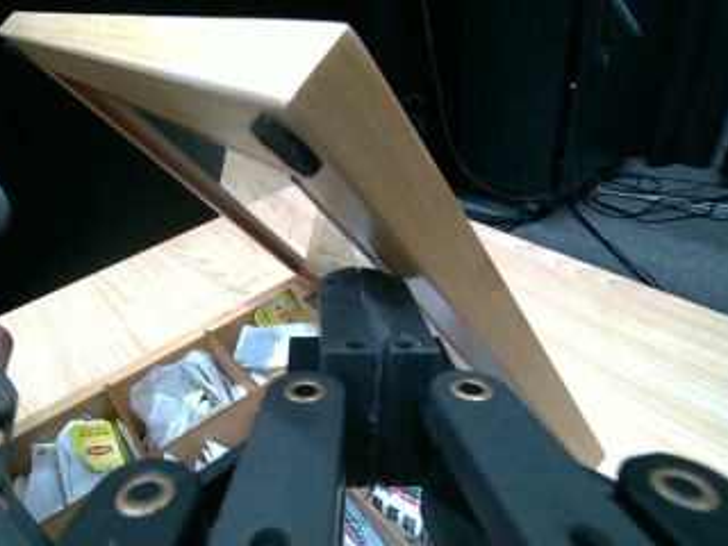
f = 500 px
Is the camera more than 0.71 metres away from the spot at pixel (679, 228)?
Yes

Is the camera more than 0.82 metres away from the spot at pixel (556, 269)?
No

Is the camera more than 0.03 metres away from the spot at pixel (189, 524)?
Yes

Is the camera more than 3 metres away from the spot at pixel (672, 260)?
No

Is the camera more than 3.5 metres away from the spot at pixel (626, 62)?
No

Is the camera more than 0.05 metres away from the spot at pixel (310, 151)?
Yes

